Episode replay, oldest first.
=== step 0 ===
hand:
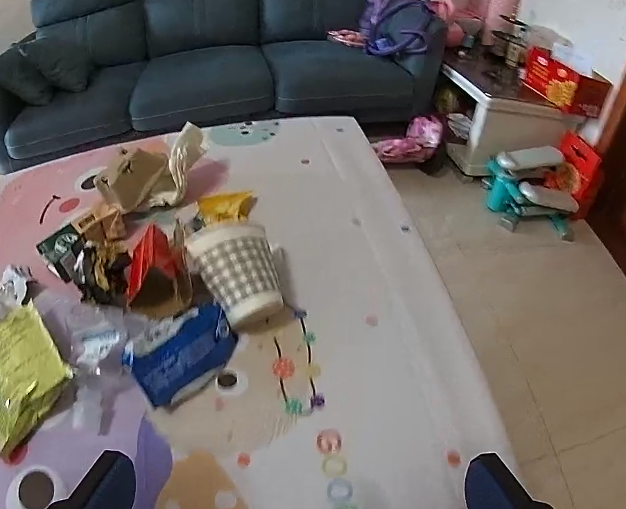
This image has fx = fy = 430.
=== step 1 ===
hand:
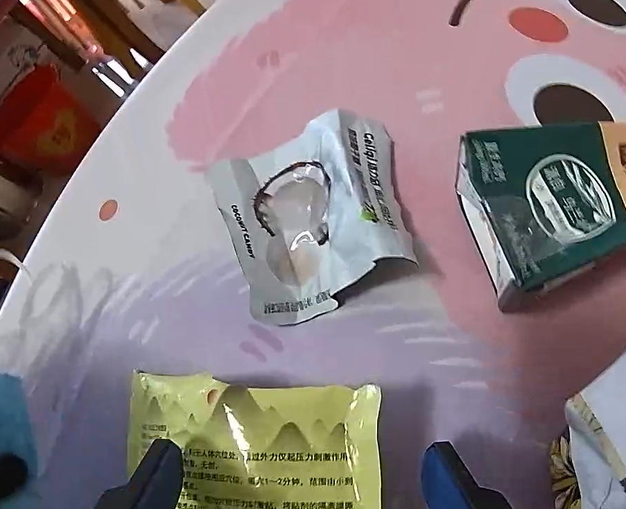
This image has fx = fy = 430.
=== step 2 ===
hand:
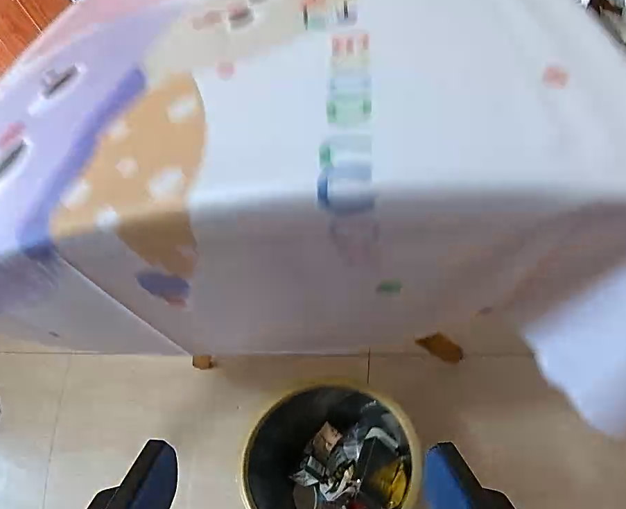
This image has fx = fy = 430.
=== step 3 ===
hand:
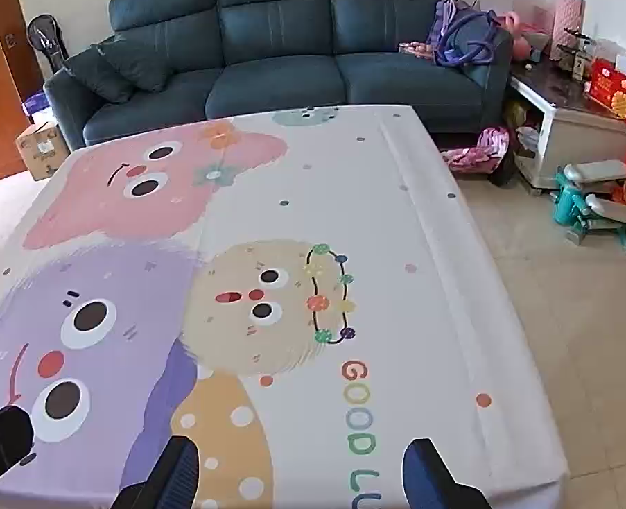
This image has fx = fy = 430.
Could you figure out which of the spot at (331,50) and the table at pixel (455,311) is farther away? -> spot at (331,50)
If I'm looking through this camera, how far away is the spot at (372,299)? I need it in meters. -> 0.42
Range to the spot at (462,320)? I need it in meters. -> 0.39
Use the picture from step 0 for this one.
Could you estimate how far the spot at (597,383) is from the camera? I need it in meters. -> 1.18
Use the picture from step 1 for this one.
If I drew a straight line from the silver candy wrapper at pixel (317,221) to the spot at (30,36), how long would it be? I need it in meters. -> 1.83
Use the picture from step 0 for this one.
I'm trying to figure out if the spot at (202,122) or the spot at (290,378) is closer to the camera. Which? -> spot at (290,378)
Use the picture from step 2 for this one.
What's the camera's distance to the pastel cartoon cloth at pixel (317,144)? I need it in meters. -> 0.18
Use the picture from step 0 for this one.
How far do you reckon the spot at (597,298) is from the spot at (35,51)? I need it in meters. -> 2.74
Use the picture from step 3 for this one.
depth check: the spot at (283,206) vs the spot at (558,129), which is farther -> spot at (558,129)
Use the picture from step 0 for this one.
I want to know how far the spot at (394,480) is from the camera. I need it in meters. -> 0.30
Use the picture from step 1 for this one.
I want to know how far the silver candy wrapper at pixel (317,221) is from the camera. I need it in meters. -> 0.14
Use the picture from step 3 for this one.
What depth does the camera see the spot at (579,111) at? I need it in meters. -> 1.58
